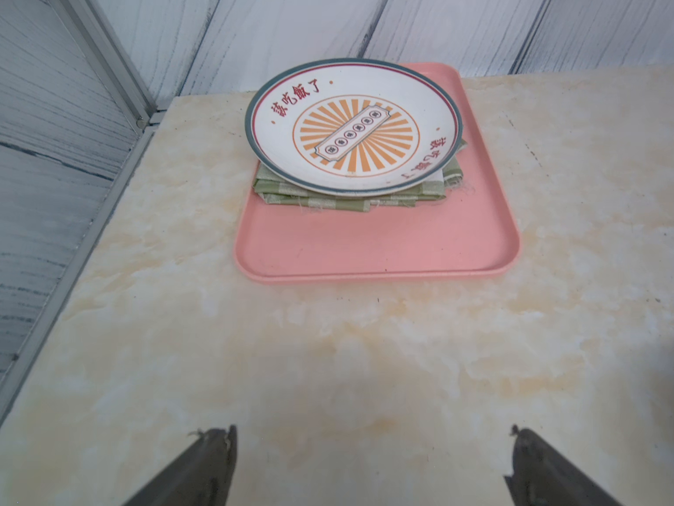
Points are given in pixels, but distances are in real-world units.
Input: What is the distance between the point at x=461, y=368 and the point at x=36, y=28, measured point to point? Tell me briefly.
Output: Around 47.1 centimeters.
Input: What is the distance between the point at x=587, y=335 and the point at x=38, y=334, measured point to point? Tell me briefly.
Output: Around 39.6 centimeters.
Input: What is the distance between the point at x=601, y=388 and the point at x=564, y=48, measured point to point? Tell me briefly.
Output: Around 41.8 centimeters.
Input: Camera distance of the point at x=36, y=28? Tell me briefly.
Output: Somewhere near 31.5 centimeters.
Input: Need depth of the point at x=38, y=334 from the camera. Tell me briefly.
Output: That's 24.2 centimeters.
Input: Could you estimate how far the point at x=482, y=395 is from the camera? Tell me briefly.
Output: That's 16.4 centimeters.
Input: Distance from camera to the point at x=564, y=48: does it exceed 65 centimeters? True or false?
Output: False
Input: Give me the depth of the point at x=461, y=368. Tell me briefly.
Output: Close to 17.3 centimeters.
